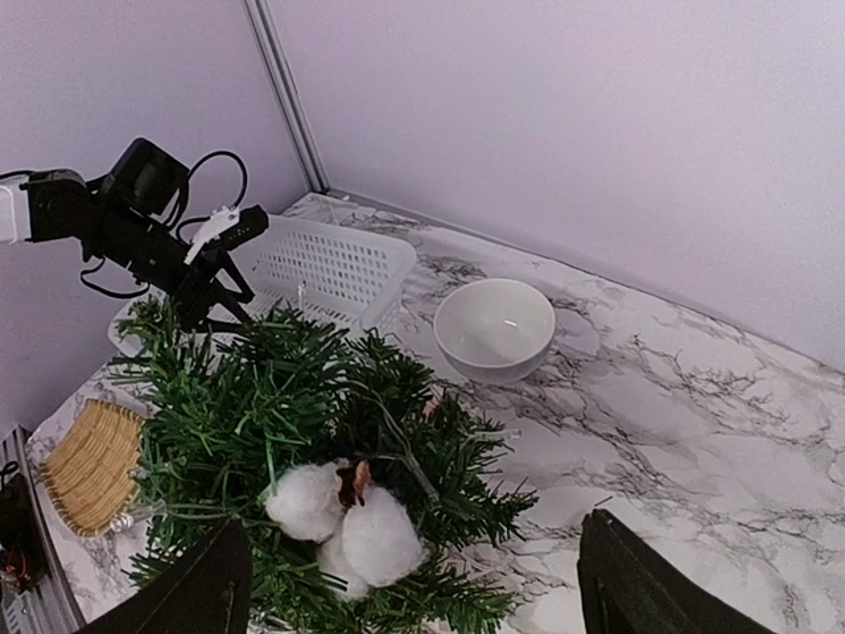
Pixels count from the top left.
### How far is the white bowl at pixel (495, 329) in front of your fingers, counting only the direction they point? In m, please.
The white bowl: 0.360 m.

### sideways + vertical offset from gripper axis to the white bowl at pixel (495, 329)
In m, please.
It's 0.091 m right and 0.137 m down.

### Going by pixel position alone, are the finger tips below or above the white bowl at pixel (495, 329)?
In the image, the finger tips are below the white bowl at pixel (495, 329).

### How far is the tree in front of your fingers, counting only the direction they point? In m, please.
The tree: 0.062 m.

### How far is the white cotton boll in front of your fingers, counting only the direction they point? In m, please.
The white cotton boll: 0.032 m.

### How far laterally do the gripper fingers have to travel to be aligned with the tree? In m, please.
0.056 m left.

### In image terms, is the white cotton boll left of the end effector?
Yes

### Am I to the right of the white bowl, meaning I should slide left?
No

